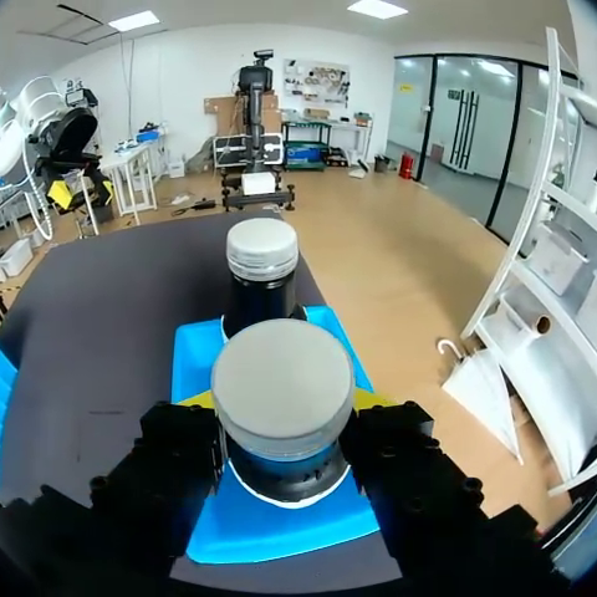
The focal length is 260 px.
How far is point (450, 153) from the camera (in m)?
2.824
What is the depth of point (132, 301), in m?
0.375
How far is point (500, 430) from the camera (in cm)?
82.9
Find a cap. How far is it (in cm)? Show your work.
Pixel: (261, 243)
Opposite edges: (226, 249), (297, 249)
Apparent size = 297 − 226 = 71 px
Actual size ≈ 3.8 cm
Depth = focal length × actual size ÷ apparent size = 260 × 3.8 ÷ 71 = 13.9 cm
